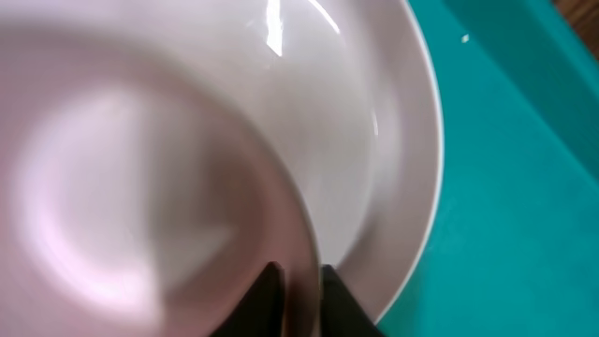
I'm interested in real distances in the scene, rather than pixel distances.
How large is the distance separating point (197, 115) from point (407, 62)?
7.8 centimetres

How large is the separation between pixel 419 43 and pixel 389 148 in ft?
0.125

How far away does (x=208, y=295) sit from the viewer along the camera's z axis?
127 mm

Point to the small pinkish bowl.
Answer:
(140,187)

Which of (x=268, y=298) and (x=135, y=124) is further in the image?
(x=135, y=124)

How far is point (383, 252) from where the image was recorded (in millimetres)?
128

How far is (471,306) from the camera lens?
13.8cm

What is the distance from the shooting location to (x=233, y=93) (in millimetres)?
111

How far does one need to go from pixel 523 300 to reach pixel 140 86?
185 mm

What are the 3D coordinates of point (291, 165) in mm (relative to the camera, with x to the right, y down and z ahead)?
(-3, -2, 118)

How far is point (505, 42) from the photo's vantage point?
0.348ft

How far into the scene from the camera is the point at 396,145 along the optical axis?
0.116 meters

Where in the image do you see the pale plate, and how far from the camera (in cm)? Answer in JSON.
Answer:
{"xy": [393, 140], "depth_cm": 11.6}

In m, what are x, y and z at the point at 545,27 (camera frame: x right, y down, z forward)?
(0.086, -0.050, 0.106)

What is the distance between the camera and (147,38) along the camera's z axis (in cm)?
10.4

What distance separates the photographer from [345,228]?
125 millimetres

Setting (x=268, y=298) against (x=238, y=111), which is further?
(x=238, y=111)

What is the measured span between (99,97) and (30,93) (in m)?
0.022
